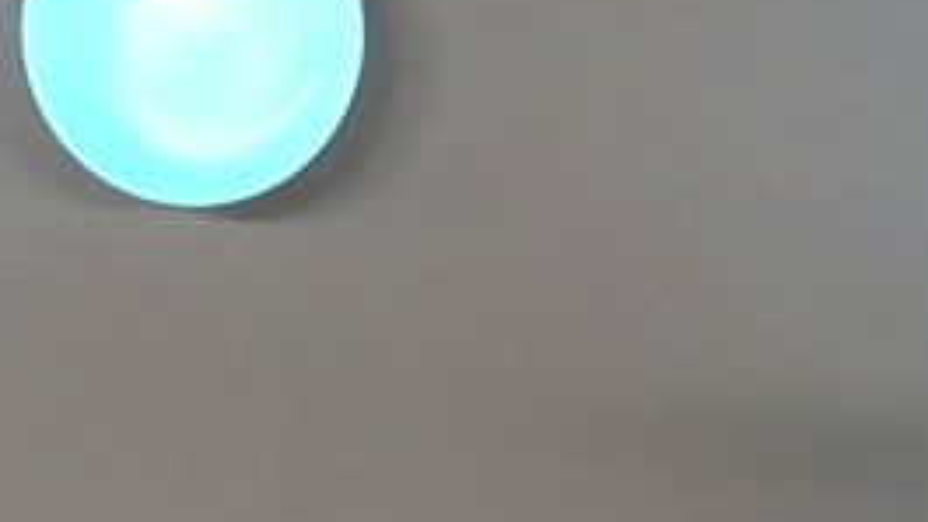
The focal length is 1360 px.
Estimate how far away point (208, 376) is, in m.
0.540
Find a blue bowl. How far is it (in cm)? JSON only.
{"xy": [194, 5], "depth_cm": 50.9}
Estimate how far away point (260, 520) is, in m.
0.548
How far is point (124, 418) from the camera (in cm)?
54.4
